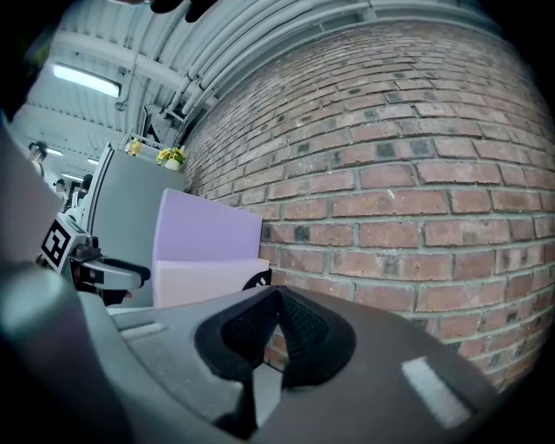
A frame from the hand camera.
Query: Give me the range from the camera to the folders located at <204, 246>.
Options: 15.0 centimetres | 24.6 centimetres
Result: 24.6 centimetres
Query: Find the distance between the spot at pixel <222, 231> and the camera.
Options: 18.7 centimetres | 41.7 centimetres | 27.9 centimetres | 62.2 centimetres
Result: 27.9 centimetres
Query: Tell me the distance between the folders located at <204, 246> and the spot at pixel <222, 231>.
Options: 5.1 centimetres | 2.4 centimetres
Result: 5.1 centimetres
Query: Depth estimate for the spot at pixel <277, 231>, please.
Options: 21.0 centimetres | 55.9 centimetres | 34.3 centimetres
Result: 34.3 centimetres
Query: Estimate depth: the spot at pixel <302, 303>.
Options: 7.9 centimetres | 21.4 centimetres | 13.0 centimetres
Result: 7.9 centimetres
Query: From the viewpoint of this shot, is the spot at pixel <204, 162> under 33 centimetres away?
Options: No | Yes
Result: No
